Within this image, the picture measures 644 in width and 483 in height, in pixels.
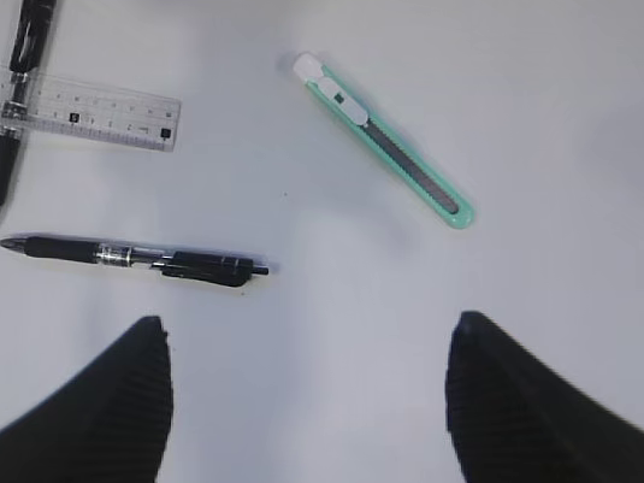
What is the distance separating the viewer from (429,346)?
323mm

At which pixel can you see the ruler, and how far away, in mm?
(54, 105), 326 mm

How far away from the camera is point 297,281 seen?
325 mm

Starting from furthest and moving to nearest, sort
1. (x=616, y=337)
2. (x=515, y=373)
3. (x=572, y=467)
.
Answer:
(x=616, y=337)
(x=515, y=373)
(x=572, y=467)

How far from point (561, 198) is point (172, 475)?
0.257 meters

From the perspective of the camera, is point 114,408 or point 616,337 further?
point 616,337

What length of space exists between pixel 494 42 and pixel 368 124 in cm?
8.4

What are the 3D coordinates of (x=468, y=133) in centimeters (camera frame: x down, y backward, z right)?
(-6.0, -32.3, 8.1)

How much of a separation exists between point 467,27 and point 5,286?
294 millimetres

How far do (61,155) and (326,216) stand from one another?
15.3 cm

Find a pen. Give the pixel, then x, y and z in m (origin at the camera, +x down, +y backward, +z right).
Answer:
(134, 255), at (0.008, -0.319, -0.102)

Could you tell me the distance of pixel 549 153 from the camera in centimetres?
32.2

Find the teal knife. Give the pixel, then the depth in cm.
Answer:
(385,140), 31.6 cm

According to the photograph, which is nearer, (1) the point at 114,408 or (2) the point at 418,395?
(1) the point at 114,408

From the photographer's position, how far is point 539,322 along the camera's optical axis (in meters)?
0.322

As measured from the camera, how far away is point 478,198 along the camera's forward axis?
1.060ft

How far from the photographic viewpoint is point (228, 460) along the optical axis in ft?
1.069

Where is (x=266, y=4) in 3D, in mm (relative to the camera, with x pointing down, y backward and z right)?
(-134, -327, -31)

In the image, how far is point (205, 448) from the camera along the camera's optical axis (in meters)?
0.326

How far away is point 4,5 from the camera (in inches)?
12.99
